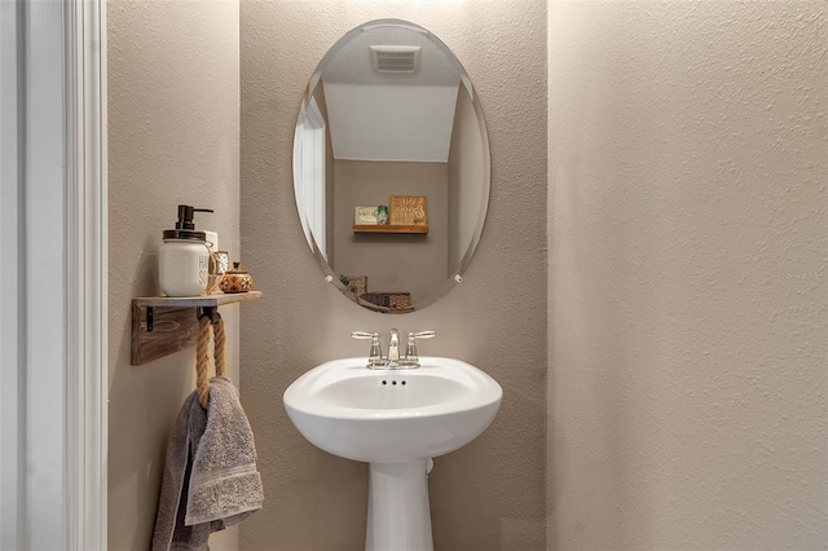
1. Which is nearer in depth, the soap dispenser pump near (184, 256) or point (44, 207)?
point (44, 207)
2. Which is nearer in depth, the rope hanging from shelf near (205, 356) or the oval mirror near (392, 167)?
rope hanging from shelf
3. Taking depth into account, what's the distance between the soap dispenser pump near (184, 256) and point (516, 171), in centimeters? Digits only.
103
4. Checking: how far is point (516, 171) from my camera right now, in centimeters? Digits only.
178
